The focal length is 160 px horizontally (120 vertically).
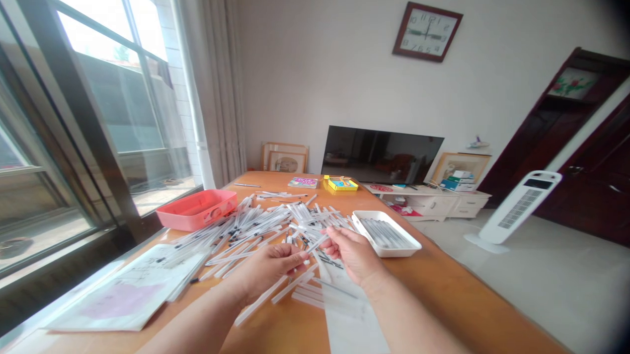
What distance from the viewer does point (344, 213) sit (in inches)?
24.30

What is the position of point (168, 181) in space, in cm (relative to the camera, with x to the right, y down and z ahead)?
(-257.0, 11.5, 281.5)

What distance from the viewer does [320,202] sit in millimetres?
722

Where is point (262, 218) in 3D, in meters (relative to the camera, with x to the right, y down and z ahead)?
(-0.173, 0.185, 0.520)

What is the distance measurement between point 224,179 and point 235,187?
0.445 meters

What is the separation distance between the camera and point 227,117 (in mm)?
1064

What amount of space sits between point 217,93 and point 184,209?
0.915m

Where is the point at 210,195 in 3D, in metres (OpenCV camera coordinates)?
(-0.415, 0.101, 0.628)

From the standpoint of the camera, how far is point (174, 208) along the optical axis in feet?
1.676

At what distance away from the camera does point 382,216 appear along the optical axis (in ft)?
1.798

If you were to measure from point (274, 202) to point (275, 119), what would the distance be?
55.41 inches

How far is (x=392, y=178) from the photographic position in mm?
4749

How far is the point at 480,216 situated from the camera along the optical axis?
7.490ft

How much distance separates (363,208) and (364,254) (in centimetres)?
45.1

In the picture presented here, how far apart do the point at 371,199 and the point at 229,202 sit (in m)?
0.654

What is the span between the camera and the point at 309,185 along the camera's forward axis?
3.056 feet

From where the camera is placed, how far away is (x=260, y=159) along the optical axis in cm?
184.5
